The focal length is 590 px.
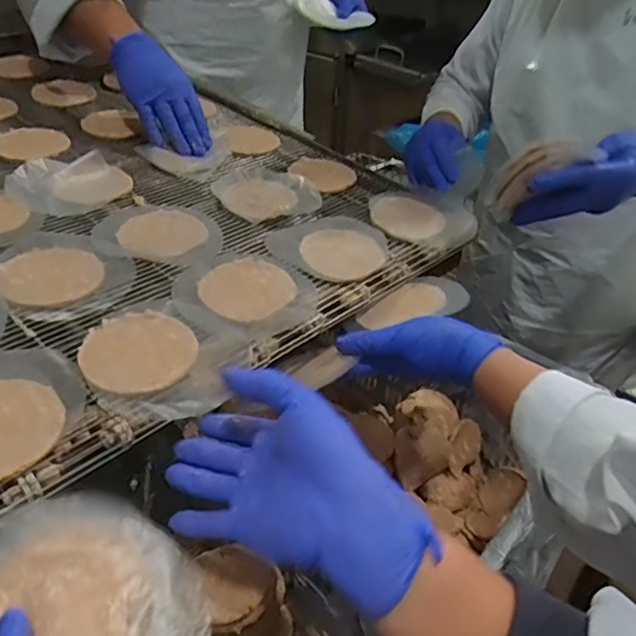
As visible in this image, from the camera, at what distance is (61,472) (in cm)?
37.8

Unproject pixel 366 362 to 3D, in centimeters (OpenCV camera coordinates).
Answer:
(4.2, 3.8, 50.6)

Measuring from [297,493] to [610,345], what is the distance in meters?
0.770

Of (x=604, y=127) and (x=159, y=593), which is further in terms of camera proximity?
(x=604, y=127)

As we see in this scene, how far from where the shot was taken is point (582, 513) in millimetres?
380

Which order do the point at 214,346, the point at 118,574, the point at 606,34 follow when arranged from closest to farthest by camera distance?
the point at 118,574 < the point at 214,346 < the point at 606,34

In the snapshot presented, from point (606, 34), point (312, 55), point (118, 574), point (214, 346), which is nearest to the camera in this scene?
point (118, 574)

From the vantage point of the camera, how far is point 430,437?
28.12 inches

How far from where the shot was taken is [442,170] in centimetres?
71.9

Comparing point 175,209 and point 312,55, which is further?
point 312,55

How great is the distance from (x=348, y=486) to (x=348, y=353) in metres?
0.224

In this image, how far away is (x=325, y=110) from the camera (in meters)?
2.160

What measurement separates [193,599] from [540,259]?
72.7cm

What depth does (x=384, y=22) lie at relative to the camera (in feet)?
6.921

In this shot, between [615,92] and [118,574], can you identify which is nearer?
[118,574]

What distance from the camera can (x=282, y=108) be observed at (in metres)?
1.122

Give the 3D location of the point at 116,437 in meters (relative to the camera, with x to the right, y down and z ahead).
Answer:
(-0.137, 0.081, 0.402)

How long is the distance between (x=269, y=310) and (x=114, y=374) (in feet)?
0.464

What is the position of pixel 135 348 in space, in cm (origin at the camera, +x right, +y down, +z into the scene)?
(-13.9, 2.3, 45.1)

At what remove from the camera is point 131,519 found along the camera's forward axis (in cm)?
35.7

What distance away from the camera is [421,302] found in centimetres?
58.4

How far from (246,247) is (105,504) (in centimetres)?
29.1

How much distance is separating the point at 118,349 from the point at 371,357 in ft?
0.666
